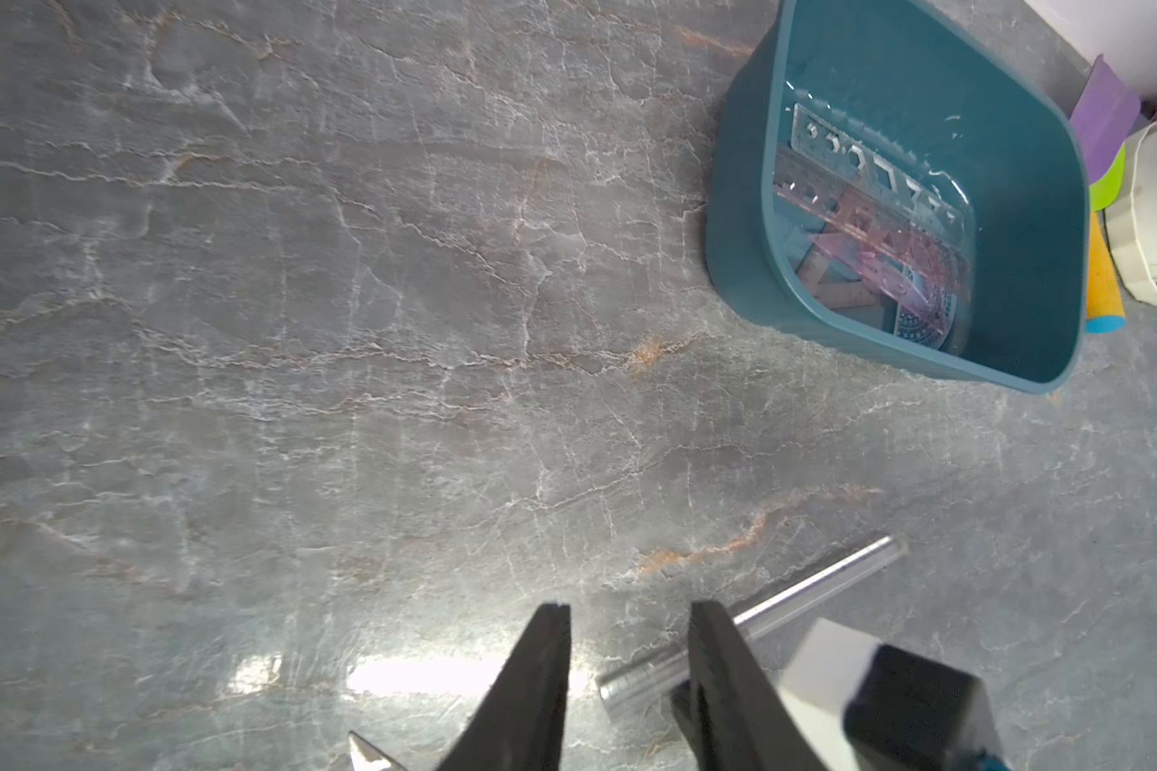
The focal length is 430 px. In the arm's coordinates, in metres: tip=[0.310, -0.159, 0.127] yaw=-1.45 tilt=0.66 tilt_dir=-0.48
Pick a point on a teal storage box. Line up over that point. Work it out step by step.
Teal storage box: pixel (876, 60)
Going straight down, the gripper lands at: (523, 513)
Offset right in the image ~ 0.181 m
Offset up in the image ~ 0.224 m
Image right, in the arm's axes = (cos(yaw), sin(yaw)) = (cos(-1.45), sin(-1.45)) = (0.121, -0.993)
Image up, in the arm's axes = (-sin(yaw), cos(yaw)) = (0.993, 0.121)
Move = offset right * image right + offset up * image up = 0.181 * (0.121, -0.993) + 0.224 * (0.993, 0.121) = (0.244, -0.153) m
Goal = tip + move = (0.310, -0.159) + (0.244, -0.153) = (0.554, -0.312) m
Distance to move = sqrt(0.244**2 + (-0.153)**2) = 0.288 m
Lined up before the move (within 0.02 m)? 0.288 >= 0.02, so no
